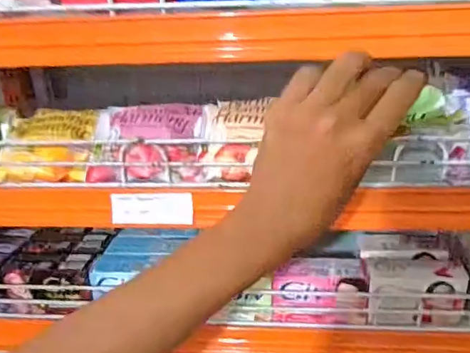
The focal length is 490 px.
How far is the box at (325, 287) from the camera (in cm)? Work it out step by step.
Endpoints: (271, 291), (368, 291)
Physical size ~ 9.7 cm
Apparent size = 368 - 271 = 97 px
Depth = focal length * physical size / apparent size = 490 * 9.7 / 97 = 49.0 cm
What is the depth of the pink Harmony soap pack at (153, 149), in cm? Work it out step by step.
Endpoints: (94, 143), (203, 143)
Physical size ~ 10.1 cm
Apparent size = 203 - 94 = 109 px
Depth = focal length * physical size / apparent size = 490 * 10.1 / 109 = 45.4 cm
